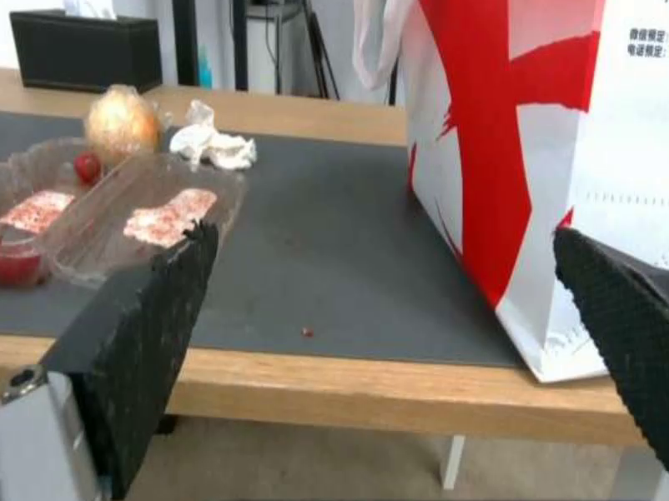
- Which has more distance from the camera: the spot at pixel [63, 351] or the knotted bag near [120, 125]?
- The knotted bag near [120, 125]
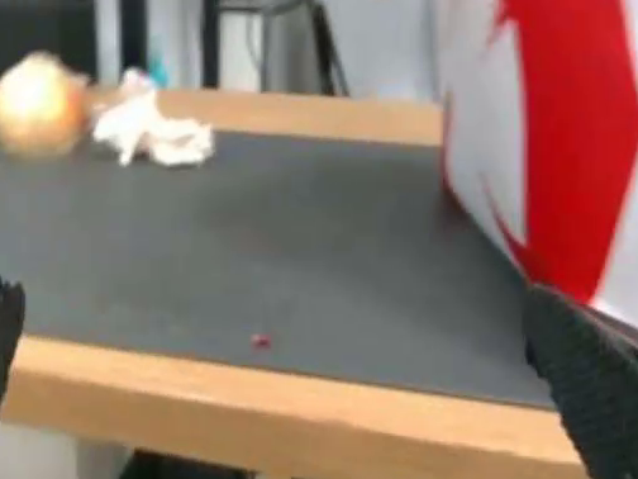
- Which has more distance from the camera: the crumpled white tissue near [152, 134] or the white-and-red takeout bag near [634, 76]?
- The crumpled white tissue
